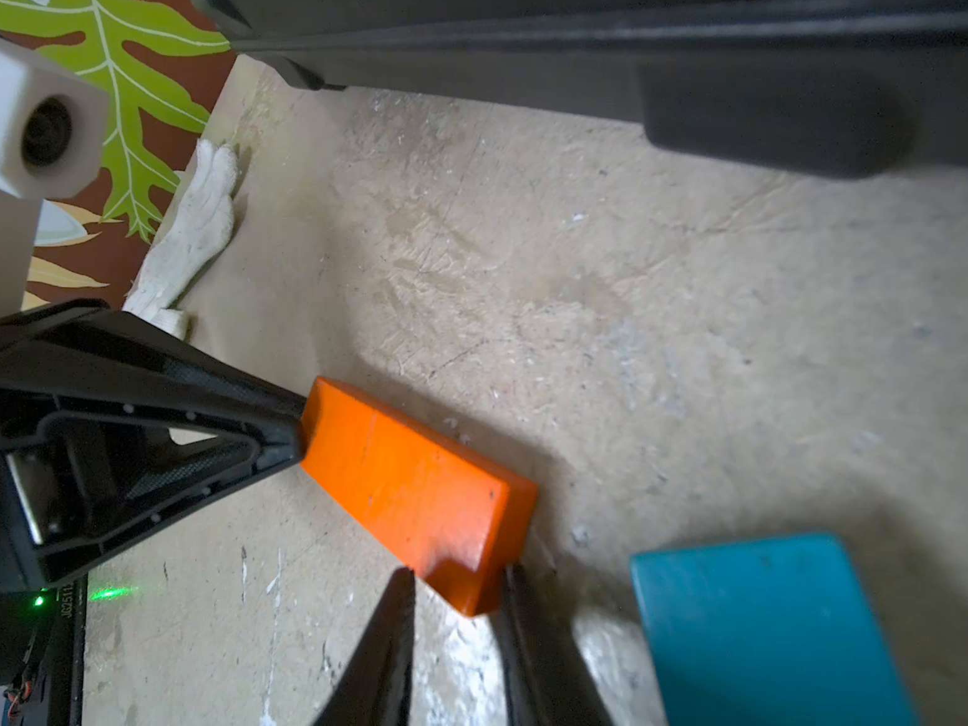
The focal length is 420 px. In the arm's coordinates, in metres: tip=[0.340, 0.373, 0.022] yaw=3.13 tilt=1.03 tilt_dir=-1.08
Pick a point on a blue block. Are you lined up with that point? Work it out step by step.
Blue block: at (764, 625)
Spot straight below the gripper: (455, 591)
Gap right in the picture ~ 0.058 m
Gap up in the picture ~ 0.000 m
Picture right, in the arm's axes = (cos(yaw), sin(yaw)) = (cos(3.13), sin(3.13)) = (-1.000, 0.012)
Picture up, in the arm's axes = (-sin(yaw), cos(yaw)) = (-0.012, -1.000)
Move = gap right * picture right + gap up * picture up = 0.058 * (-1.000, 0.012) + 0.000 * (-0.012, -1.000) = (-0.058, 0.001) m
Target = tip + move = (0.340, 0.373) + (-0.058, 0.001) = (0.282, 0.374) m
Length of the move = sqrt((-0.058)**2 + 0.001**2) = 0.058 m
Lined up (within 0.02 m)? 0.058 >= 0.02, so no
